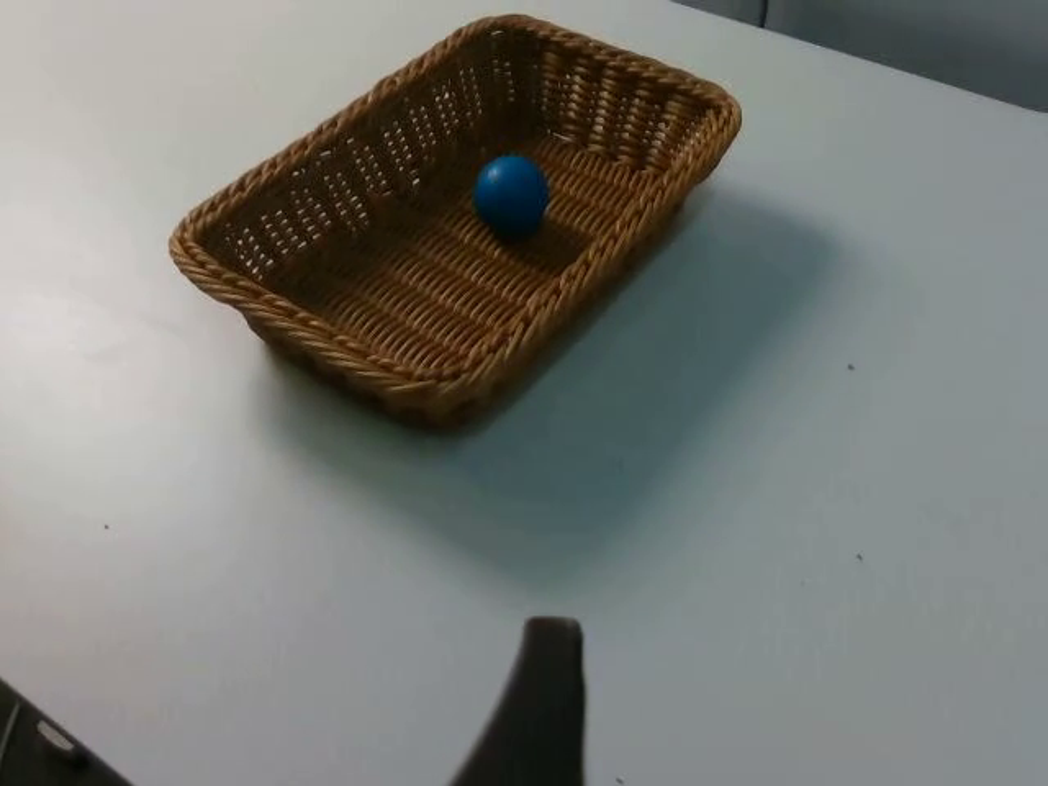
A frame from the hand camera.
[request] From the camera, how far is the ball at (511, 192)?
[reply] 0.560 m
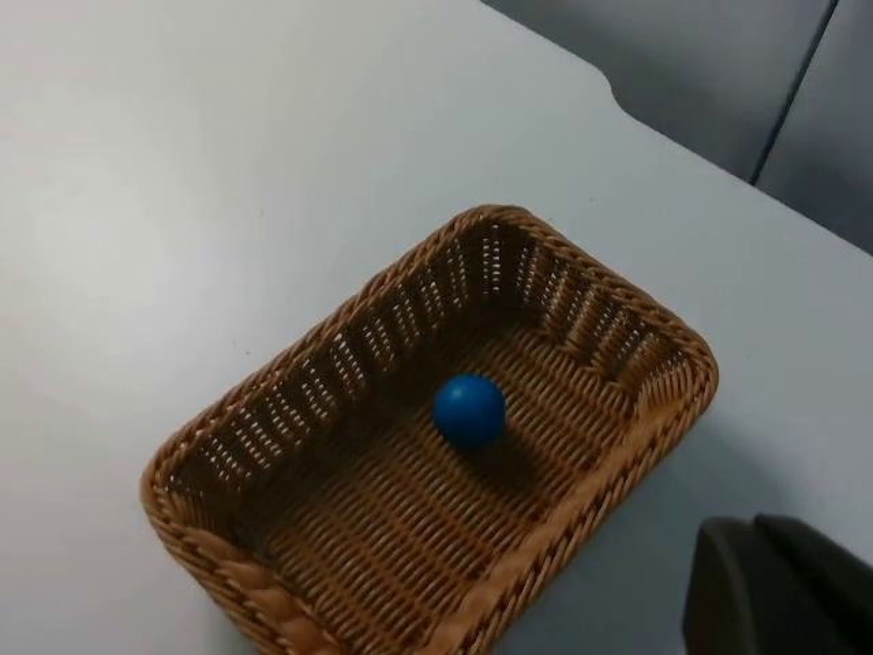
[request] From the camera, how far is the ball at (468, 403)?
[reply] 0.484 m
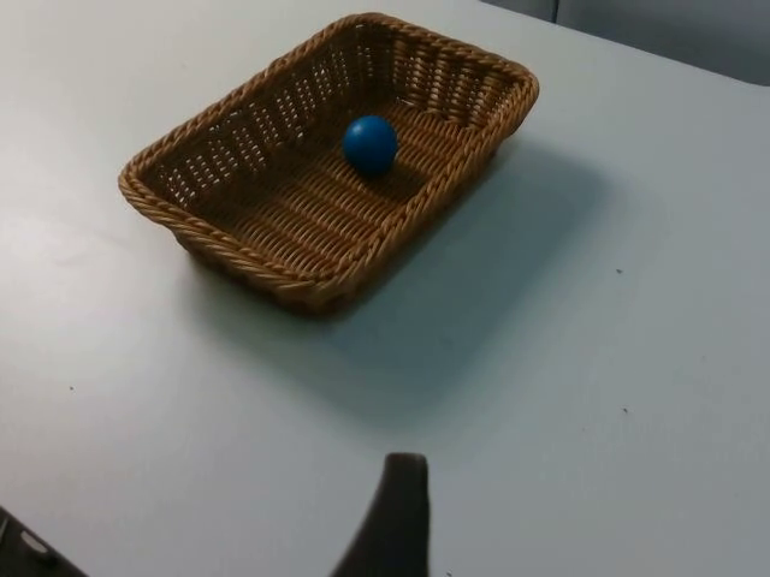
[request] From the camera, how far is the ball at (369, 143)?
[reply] 0.560 m
